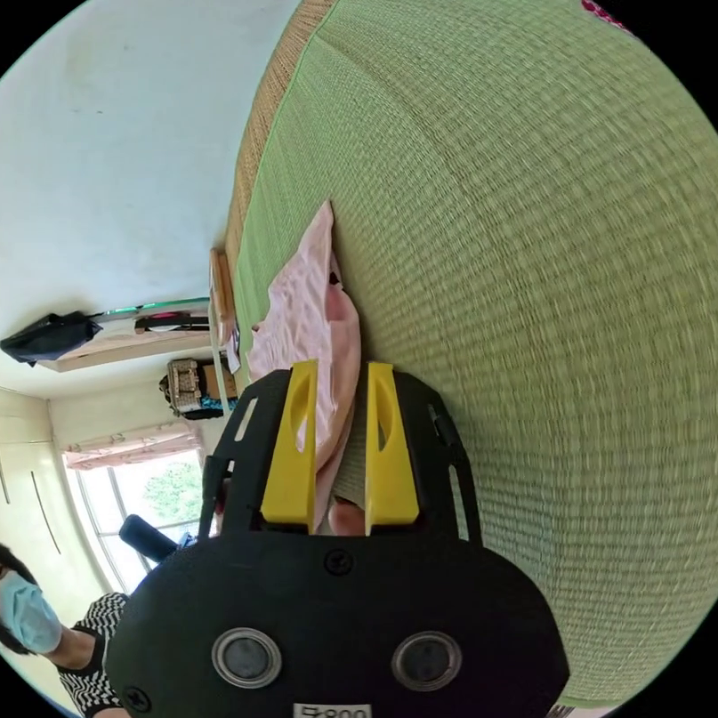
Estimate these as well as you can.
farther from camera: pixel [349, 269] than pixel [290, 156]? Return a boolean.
false
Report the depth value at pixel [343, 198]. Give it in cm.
18.8 centimetres
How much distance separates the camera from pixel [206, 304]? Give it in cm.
125.9 centimetres
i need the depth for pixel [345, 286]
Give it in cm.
20.9 centimetres
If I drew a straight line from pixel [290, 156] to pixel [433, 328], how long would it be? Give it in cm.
32.0 centimetres
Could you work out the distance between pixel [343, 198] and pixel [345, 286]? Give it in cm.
7.7 centimetres
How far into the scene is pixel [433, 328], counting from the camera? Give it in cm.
13.5 centimetres
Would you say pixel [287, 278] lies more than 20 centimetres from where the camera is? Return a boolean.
true
